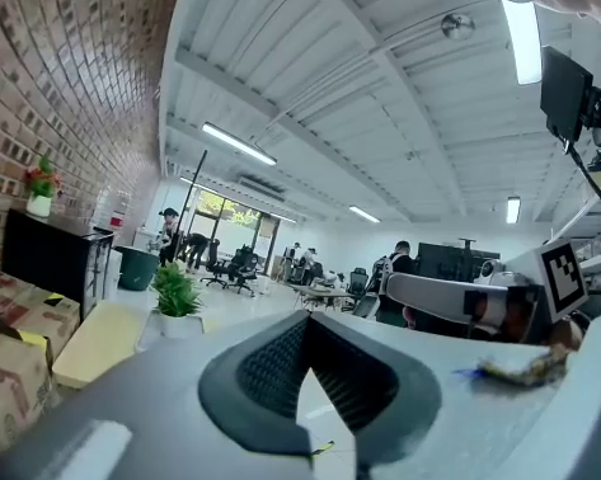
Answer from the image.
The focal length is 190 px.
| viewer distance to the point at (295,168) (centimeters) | 381 |
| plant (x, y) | (178,292) |
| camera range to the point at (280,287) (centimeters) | 540 |
